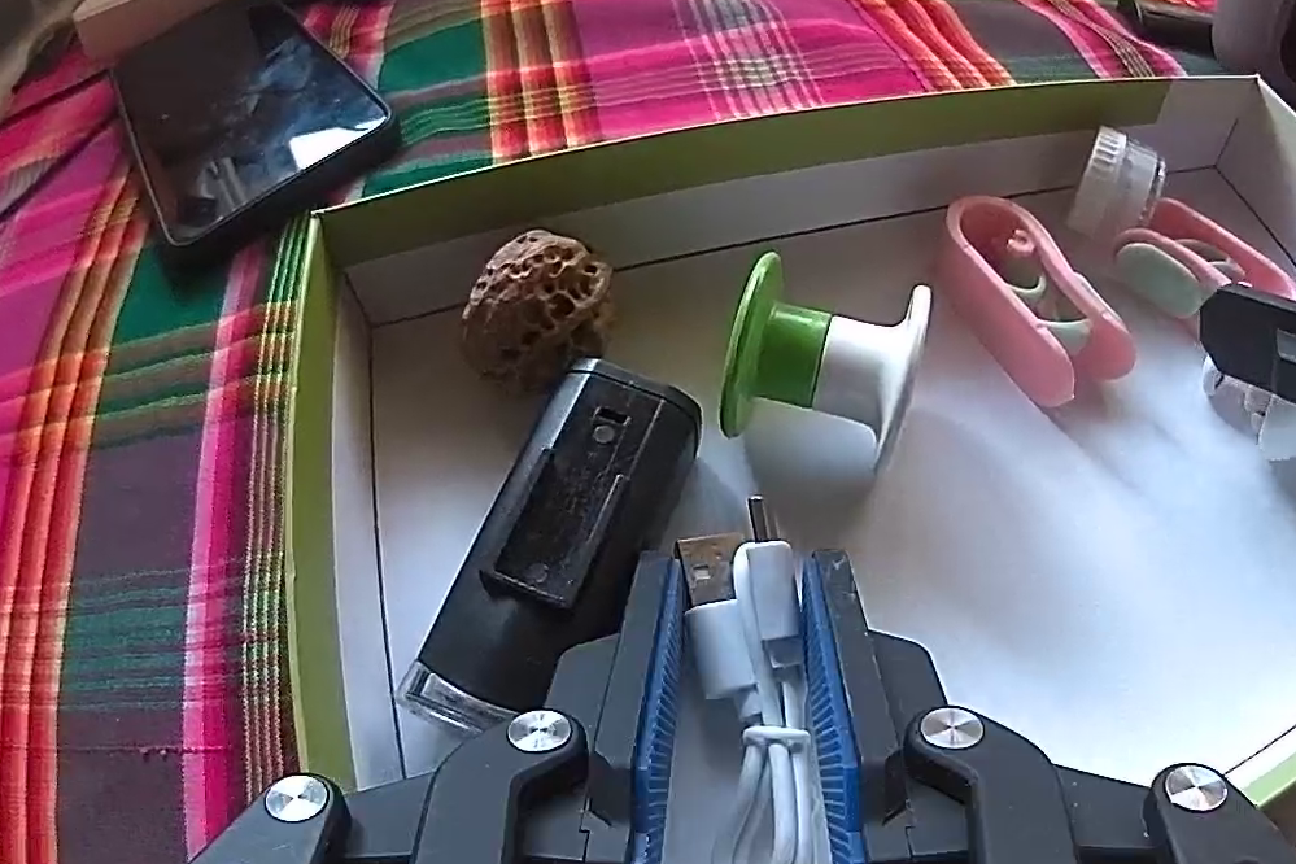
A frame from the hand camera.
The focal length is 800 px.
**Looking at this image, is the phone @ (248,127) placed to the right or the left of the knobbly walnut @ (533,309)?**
left

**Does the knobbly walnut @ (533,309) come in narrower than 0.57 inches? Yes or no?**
no

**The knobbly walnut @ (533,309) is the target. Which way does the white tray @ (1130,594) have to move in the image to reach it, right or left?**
left

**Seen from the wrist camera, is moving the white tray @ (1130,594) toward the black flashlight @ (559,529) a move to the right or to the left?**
left

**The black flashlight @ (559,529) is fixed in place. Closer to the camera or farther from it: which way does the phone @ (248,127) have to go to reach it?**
closer

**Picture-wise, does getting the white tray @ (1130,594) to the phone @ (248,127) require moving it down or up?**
up

